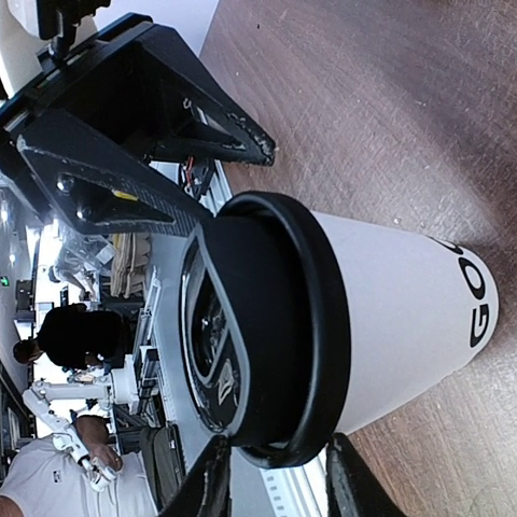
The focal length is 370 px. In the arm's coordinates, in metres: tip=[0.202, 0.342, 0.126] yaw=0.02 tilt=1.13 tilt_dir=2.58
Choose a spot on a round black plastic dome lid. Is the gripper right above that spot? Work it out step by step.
Round black plastic dome lid: pixel (331, 336)
Going straight down, the gripper lands at: (279, 451)
Offset right in the image ≈ 0.021 m
Offset up in the image ≈ 0.035 m
Image right, in the arm's axes = (cos(yaw), sin(yaw)) = (cos(0.02), sin(0.02)) = (1.000, 0.020)
Image up, in the arm's axes = (-sin(yaw), cos(yaw)) = (-0.020, 1.000)
Move = offset right × image right + offset up × image up = 0.021 × (1.000, 0.020) + 0.035 × (-0.020, 1.000) = (0.020, 0.035) m
New position = tip + move = (0.202, 0.342) + (0.020, 0.035) = (0.222, 0.377) m
Distance to move = √(0.020² + 0.035²) = 0.040 m
Lined up (within 0.02 m)? 0.040 ≥ 0.02, so no
